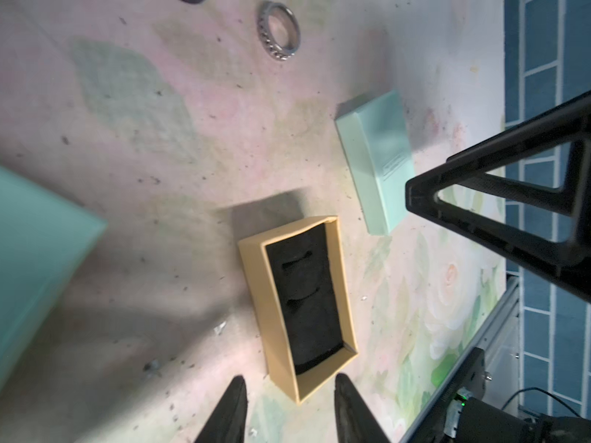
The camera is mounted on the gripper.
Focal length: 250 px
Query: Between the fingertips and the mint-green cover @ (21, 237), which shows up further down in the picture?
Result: The fingertips
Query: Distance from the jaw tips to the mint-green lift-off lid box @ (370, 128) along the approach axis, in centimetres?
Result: 9.9 centimetres
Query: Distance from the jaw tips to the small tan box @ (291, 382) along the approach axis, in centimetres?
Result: 1.3 centimetres
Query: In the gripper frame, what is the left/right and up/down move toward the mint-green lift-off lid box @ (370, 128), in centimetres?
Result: Right: 4.9 centimetres, up: 7.5 centimetres
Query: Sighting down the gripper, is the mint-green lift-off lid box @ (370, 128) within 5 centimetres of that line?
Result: No
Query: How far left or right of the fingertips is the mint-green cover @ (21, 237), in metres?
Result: Left: 0.065 metres
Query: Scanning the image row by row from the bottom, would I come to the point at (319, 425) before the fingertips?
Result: Yes
